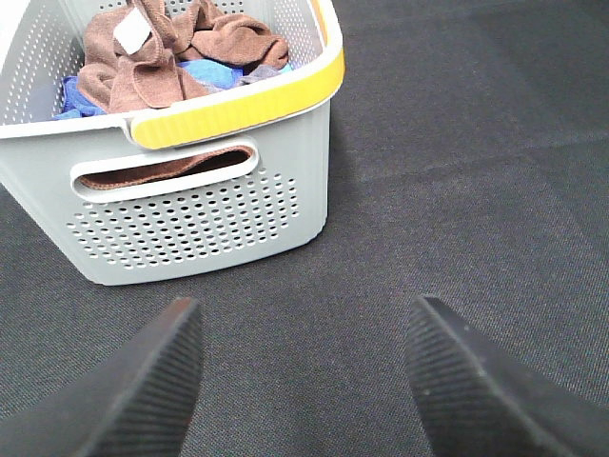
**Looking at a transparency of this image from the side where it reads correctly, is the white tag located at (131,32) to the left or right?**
left

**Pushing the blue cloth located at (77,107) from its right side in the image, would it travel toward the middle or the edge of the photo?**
the edge

